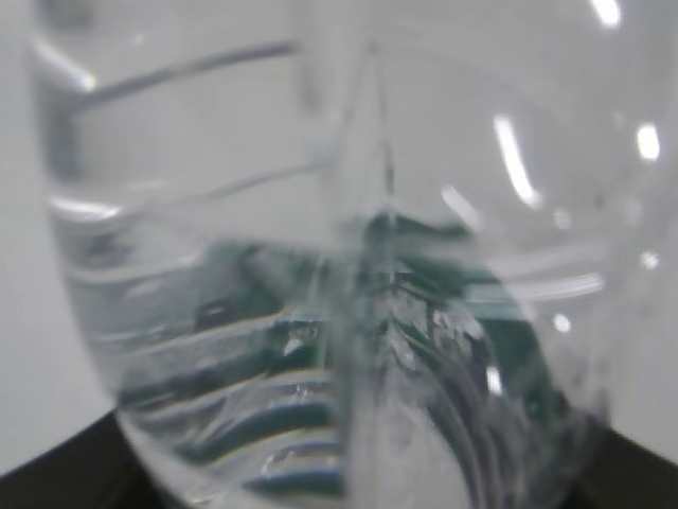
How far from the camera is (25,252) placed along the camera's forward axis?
307 millimetres

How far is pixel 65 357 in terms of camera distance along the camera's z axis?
0.338 m

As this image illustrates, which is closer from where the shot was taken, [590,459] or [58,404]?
[590,459]

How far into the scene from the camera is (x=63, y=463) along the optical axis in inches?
2.71

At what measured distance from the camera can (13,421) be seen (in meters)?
0.295

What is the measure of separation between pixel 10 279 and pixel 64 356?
0.223 ft

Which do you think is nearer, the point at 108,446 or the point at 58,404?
the point at 108,446

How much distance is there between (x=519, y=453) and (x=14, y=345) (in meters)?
0.306

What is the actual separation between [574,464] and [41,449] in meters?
0.336

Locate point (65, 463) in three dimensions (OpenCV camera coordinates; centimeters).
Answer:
(-3.6, 3.0, 6.9)

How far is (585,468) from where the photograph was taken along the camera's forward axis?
6.7 cm

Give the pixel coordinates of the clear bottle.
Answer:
(339, 276)

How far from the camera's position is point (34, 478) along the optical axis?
65 mm

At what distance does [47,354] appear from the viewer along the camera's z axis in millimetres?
323

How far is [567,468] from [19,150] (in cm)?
32.9

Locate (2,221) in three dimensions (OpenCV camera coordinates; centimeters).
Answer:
(-18.9, -0.8, 29.2)

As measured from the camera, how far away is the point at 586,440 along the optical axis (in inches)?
2.98
